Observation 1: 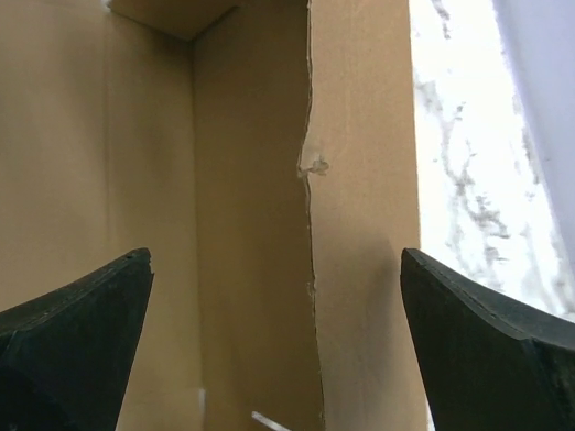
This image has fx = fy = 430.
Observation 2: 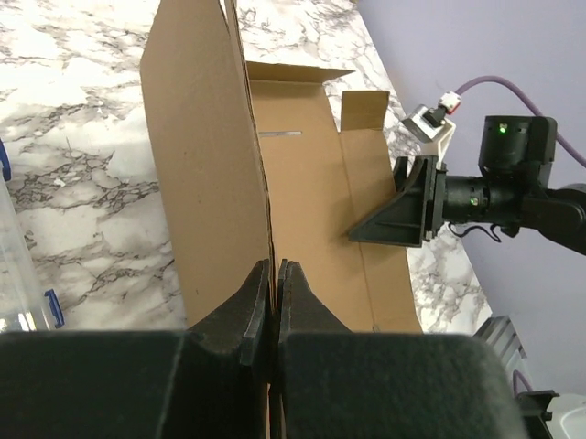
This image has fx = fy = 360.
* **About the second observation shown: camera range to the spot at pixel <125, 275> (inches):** 12.6
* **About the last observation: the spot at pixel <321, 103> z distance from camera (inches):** 17.7
